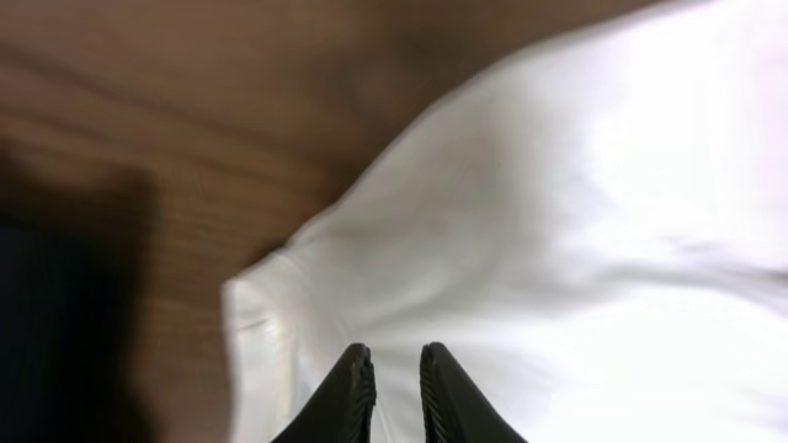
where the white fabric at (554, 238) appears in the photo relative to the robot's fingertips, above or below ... Above
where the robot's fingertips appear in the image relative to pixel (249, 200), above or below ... Below
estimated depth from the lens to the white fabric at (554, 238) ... 0.175 m
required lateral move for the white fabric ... Right
